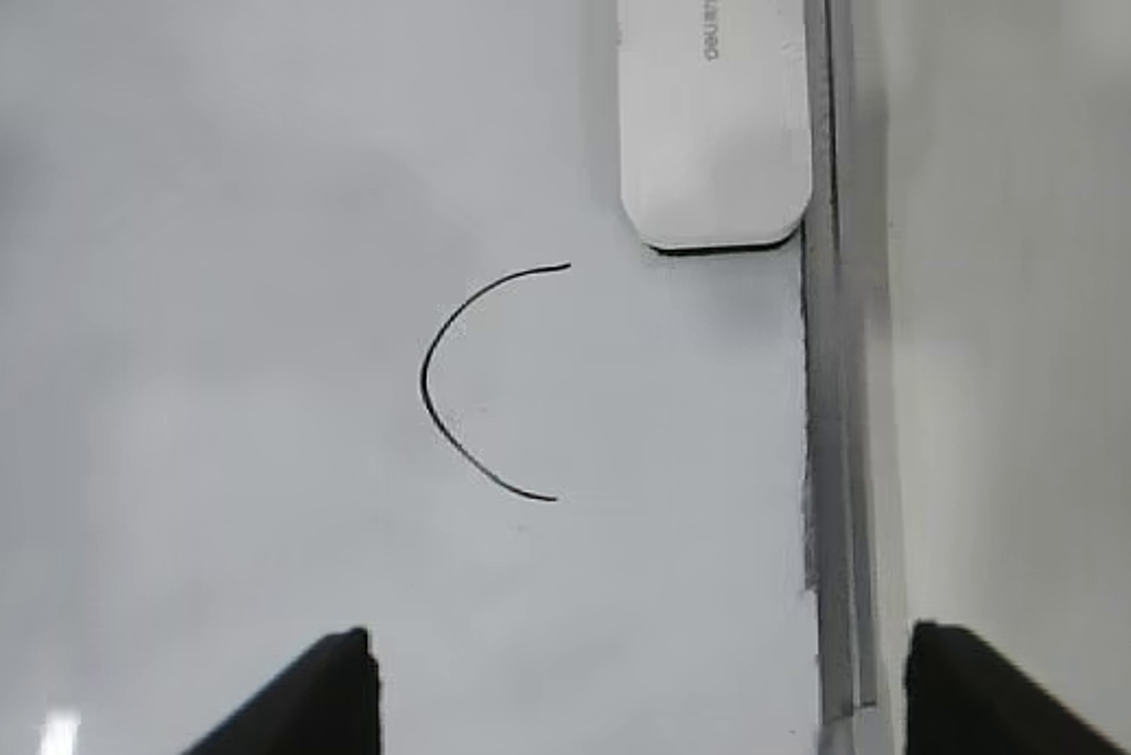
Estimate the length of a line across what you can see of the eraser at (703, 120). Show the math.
True size ≈ 6.4 cm
Endpoints: (618, 120), (810, 120)
Apparent size = 810 - 618 = 192 px
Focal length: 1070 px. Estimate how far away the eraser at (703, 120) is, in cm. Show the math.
Distance from the camera = focal length * true size / apparent size = 1070 * 6.4 / 192 = 35.7 cm
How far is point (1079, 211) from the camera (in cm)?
36.5
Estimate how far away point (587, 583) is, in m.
0.34
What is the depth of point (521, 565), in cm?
34.2
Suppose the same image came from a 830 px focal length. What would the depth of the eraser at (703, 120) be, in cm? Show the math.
Distance from the camera = focal length * true size / apparent size = 830 * 6.4 / 192 = 27.7 cm
